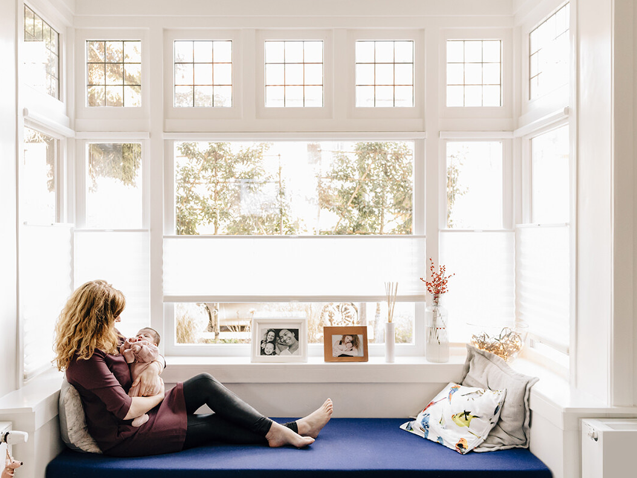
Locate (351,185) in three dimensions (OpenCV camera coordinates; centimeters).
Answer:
(19, -32, 310)

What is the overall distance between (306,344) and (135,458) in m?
1.05

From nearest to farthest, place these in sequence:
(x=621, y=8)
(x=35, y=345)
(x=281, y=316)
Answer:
(x=621, y=8), (x=35, y=345), (x=281, y=316)

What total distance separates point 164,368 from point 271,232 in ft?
3.17

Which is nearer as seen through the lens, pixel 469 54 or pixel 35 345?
pixel 35 345

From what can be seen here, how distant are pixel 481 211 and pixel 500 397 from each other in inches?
43.8

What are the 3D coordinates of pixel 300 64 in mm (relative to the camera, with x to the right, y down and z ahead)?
(-108, -1031, 3060)

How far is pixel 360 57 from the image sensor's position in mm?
3081

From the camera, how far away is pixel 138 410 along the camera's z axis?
7.54ft

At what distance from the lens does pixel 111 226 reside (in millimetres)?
2991

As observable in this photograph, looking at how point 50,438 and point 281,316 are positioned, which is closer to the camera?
point 50,438

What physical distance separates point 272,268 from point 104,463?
131 cm

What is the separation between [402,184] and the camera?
3.12 m

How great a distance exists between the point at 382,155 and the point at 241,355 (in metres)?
1.45

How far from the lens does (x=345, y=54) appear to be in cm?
304

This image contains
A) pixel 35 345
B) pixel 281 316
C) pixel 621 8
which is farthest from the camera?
pixel 281 316

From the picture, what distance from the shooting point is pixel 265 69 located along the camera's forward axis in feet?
9.98

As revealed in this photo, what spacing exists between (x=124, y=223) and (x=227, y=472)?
5.08ft

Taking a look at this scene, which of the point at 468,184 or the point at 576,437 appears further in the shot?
the point at 468,184

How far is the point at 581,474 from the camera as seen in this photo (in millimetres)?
2166

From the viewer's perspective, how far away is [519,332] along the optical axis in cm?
282

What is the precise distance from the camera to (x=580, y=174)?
2318 mm

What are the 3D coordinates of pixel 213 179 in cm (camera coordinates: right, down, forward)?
(-62, -36, 305)
